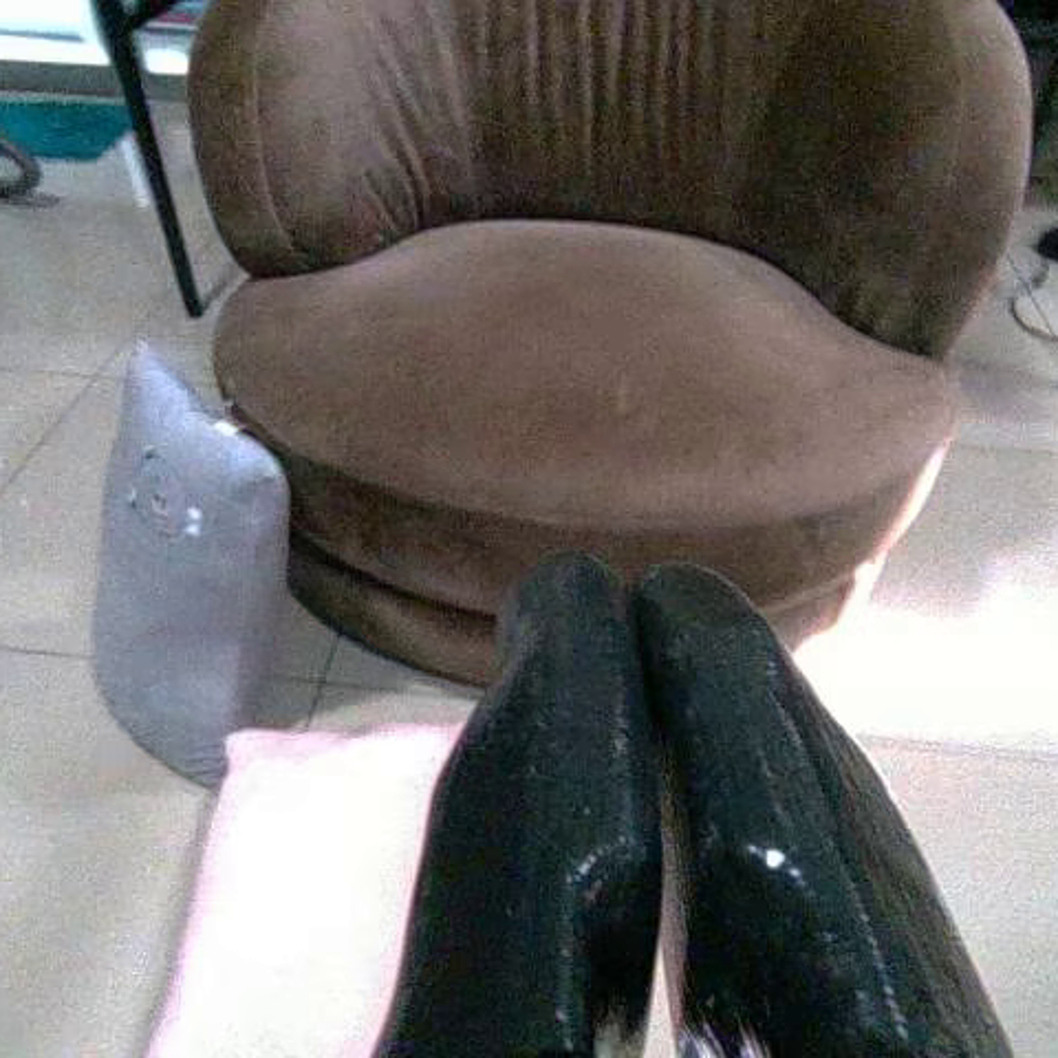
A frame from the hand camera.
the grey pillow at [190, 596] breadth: 17.7cm
